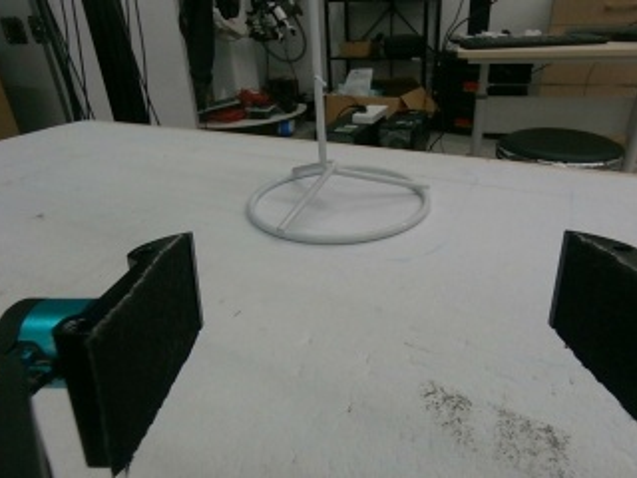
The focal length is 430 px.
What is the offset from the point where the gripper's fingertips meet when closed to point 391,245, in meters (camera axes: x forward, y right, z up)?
(0.155, 0.033, 0.002)

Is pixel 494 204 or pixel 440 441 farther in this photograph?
pixel 494 204

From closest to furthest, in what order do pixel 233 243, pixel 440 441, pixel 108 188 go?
1. pixel 440 441
2. pixel 233 243
3. pixel 108 188

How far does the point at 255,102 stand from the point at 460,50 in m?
1.371

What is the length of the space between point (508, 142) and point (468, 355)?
1.134 metres

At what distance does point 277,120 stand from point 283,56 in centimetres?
68.8

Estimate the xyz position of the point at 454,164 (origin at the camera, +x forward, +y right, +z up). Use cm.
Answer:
(39.1, 12.5, 6.8)

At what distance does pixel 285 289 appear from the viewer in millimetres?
232

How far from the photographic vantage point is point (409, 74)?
9.694 ft

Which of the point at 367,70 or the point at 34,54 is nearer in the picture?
the point at 34,54

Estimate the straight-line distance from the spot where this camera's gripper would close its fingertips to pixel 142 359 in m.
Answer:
0.058

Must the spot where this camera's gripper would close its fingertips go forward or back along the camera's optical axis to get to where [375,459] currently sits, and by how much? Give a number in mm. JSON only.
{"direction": "forward", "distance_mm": 29}

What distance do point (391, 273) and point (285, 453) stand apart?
11.9 cm

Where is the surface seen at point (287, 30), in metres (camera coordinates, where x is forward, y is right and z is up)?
(2.531, -0.178, 1.219)

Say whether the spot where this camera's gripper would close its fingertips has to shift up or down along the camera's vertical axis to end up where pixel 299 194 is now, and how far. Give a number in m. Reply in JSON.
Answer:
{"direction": "up", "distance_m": 0.043}

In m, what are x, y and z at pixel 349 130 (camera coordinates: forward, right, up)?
(1.617, 0.117, 0.406)

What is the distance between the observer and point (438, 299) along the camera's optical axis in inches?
8.48

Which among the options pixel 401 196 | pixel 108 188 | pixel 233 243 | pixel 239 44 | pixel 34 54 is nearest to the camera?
pixel 233 243

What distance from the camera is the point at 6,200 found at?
37.6 cm

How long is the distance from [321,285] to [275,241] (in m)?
0.060

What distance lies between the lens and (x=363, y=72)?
256.4 centimetres

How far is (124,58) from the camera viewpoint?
1.184 m

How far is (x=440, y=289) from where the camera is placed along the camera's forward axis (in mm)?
223

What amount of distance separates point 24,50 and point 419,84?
6.622ft

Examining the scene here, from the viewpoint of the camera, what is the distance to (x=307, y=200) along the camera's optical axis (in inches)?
12.36

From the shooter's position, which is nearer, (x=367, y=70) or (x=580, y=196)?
(x=580, y=196)

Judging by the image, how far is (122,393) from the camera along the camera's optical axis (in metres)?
0.069
